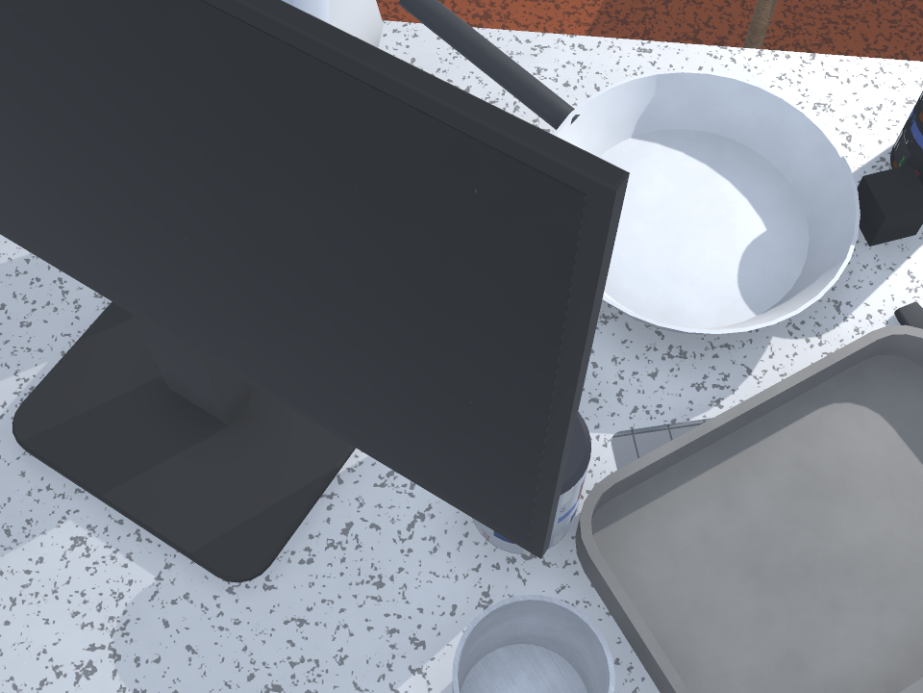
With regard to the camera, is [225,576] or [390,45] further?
[390,45]

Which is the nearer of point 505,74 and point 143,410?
point 143,410

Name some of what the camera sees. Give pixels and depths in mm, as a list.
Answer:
- monitor (293, 270): 515 mm
- block (890, 205): 882 mm

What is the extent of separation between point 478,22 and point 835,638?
158.7cm

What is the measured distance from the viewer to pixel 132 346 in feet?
2.81

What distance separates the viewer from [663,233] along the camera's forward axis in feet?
2.99

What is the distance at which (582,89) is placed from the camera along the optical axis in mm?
984

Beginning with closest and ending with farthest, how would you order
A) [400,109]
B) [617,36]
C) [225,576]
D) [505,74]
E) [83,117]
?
[400,109], [83,117], [225,576], [505,74], [617,36]

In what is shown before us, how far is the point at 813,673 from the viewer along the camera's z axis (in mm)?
756

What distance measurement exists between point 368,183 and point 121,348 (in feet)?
1.63

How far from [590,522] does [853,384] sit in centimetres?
23.3

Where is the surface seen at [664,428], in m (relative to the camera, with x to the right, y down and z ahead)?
(0.145, 0.059, 0.839)

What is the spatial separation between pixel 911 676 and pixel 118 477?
1.782ft

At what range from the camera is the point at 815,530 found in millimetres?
801

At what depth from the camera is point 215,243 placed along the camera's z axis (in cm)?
54.2

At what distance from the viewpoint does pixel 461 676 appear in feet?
2.37

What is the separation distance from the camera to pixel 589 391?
85.3cm

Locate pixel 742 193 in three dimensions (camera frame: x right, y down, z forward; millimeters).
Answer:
(223, -121, 930)
